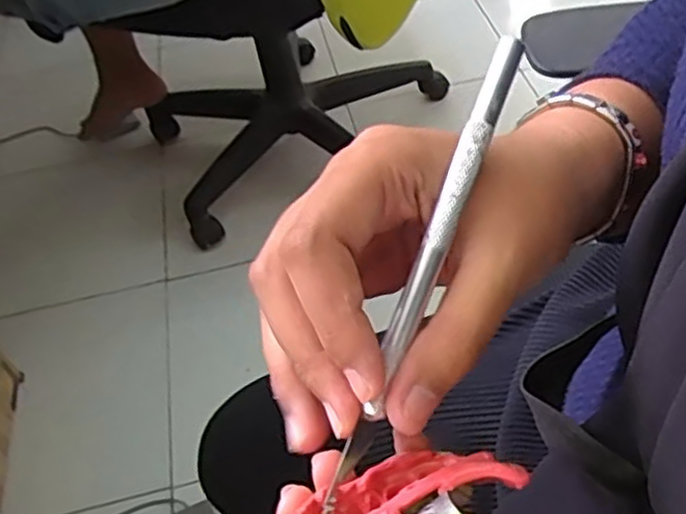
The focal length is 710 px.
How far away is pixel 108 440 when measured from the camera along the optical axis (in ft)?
3.477

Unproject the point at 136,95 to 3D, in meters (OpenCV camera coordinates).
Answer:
(-0.395, -0.313, 1.448)

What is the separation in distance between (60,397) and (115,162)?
556 mm

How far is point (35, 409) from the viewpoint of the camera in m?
1.124

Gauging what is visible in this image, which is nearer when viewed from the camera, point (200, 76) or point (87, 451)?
point (87, 451)

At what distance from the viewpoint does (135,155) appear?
152.4 centimetres

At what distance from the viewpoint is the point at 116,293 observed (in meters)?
1.262

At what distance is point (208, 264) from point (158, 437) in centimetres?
32.6

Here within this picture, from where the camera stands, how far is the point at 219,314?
1.198 m

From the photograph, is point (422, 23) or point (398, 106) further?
point (422, 23)

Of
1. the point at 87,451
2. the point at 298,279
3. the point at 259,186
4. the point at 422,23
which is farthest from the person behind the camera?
the point at 422,23

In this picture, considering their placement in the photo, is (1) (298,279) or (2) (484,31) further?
(2) (484,31)

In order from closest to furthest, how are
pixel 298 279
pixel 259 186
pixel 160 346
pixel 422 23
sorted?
pixel 298 279 < pixel 160 346 < pixel 259 186 < pixel 422 23

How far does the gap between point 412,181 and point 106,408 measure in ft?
3.328

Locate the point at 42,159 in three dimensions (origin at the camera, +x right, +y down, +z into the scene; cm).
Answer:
(-60.3, -19.6, 152.7)

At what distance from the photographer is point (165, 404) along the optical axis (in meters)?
1.090

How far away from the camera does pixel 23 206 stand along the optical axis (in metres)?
1.444

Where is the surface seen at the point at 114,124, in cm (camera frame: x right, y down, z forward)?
(-46.4, -27.2, 153.9)

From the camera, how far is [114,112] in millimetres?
1499

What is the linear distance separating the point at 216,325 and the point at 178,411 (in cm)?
16.7

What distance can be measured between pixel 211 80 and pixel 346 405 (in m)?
1.469

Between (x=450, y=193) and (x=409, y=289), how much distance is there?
0.096 ft

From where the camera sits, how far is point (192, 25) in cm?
105.6
